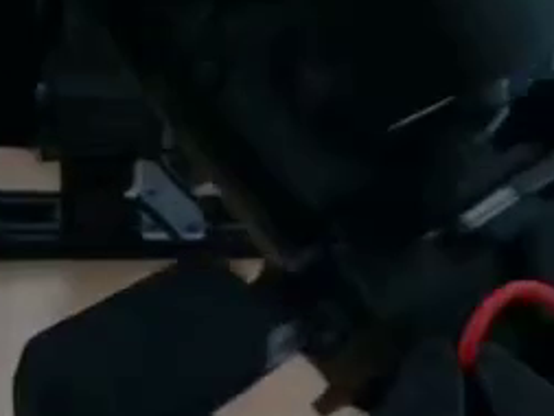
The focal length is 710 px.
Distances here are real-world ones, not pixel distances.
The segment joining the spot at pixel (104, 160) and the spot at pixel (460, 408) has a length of 513 millimeters.
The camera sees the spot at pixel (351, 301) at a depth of 148 millimeters.
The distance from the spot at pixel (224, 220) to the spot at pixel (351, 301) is 501 millimeters.
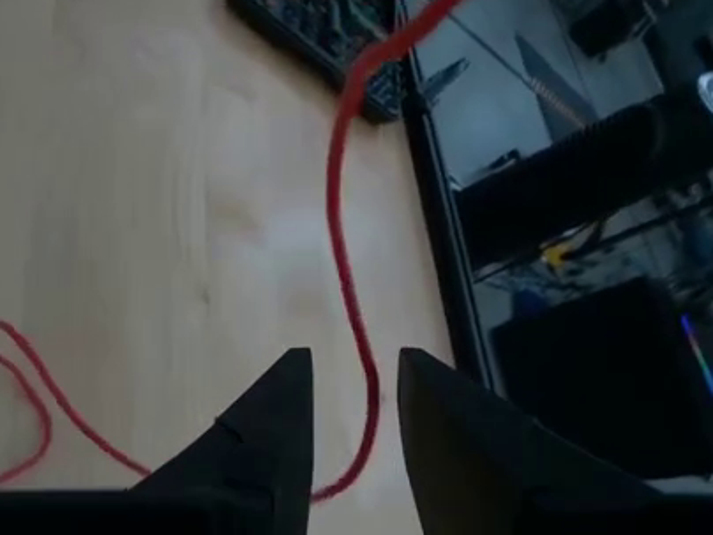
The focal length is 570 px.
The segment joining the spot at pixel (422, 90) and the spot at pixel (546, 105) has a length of 3610 millimeters.
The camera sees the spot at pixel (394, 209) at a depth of 444 millimeters.
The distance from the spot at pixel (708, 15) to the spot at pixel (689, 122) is 4112 millimeters.
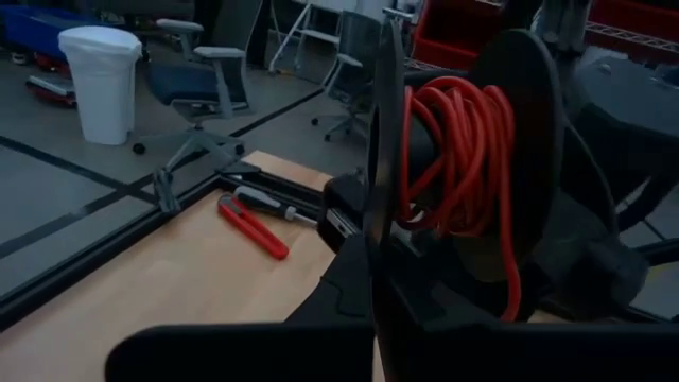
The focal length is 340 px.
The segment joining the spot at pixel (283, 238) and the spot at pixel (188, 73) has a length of 1835 millimeters.
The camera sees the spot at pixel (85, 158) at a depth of 1948 millimeters.
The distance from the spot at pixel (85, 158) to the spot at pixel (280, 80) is 2978 millimeters.
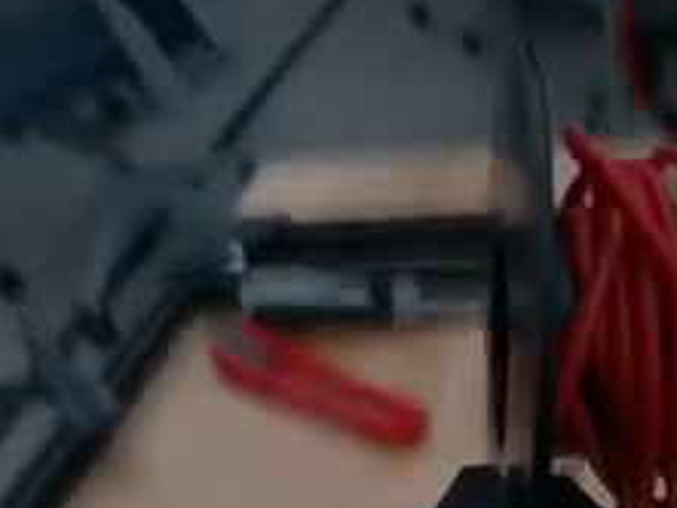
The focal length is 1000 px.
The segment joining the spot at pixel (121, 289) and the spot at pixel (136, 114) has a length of 395 millimeters.
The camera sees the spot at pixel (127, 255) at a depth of 2268 millimeters.
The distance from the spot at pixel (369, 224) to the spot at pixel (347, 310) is 85 millimeters.
